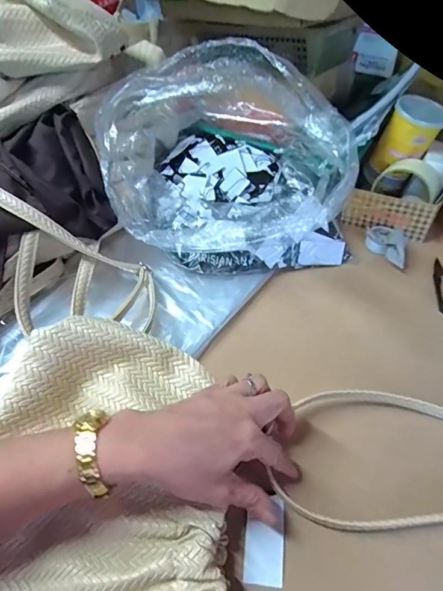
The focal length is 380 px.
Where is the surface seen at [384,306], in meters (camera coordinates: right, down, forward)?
(0.207, 0.013, 0.478)

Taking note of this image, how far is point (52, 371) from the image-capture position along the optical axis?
1.161ft

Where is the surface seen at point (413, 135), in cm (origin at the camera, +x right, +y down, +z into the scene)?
(26.2, -21.9, 51.7)

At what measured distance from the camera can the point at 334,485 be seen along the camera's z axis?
0.34 m

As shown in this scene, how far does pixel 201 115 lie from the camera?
60.3 cm

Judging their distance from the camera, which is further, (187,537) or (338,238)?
(338,238)

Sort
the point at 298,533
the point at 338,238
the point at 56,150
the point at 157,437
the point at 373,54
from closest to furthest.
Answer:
the point at 157,437 → the point at 298,533 → the point at 56,150 → the point at 338,238 → the point at 373,54

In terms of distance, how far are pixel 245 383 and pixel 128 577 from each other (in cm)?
16.3

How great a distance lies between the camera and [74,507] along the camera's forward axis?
1.026 ft

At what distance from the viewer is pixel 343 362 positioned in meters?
0.45

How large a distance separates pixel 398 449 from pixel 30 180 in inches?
18.78

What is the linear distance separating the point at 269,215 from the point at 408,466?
1.038ft

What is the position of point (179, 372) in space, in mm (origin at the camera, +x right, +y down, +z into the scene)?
(-43, 78, 384)

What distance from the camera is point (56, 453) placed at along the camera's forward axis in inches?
10.23

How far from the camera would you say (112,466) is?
25.5cm

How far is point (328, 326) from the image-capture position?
1.545 feet

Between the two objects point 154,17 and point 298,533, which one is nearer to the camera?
point 298,533

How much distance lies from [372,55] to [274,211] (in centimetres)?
38.0

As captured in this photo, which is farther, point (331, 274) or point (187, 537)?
point (331, 274)

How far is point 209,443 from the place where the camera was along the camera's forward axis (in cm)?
27.2

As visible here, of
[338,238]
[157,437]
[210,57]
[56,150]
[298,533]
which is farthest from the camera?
[338,238]

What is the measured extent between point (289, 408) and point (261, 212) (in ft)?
0.86

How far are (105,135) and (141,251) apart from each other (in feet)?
0.55
